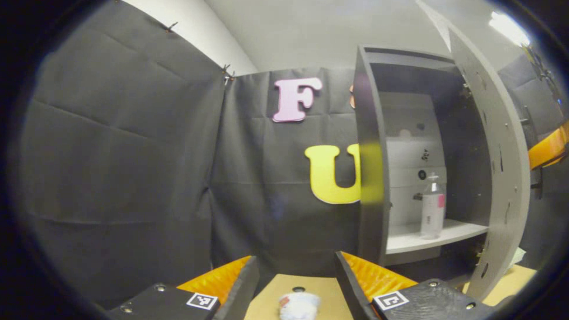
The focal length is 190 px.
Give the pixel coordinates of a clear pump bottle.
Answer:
[432, 210]

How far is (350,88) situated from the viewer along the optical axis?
1.00 metres

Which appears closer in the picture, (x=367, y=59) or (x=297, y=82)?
(x=367, y=59)

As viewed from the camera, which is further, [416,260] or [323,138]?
[323,138]

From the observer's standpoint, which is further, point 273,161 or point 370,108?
point 273,161

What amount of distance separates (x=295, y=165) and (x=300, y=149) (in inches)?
3.89

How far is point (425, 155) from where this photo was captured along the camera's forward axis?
2.090ft

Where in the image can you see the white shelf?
(449, 234)

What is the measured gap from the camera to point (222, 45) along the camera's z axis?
1.67 meters

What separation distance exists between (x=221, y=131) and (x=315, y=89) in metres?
0.64

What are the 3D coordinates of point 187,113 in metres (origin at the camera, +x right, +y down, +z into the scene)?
(-0.514, -0.277, 0.869)

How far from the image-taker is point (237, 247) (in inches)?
36.69

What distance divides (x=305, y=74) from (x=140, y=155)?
107.6 centimetres

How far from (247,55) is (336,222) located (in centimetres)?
263.0

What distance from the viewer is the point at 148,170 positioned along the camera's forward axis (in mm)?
635

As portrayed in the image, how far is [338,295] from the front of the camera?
60.1cm

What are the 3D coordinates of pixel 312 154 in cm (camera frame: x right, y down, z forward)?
(14.4, -3.5, 96.4)

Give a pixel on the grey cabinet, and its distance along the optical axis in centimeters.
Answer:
(370,183), 52.5 centimeters

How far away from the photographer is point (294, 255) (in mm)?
877

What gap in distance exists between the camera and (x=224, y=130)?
1.07 m
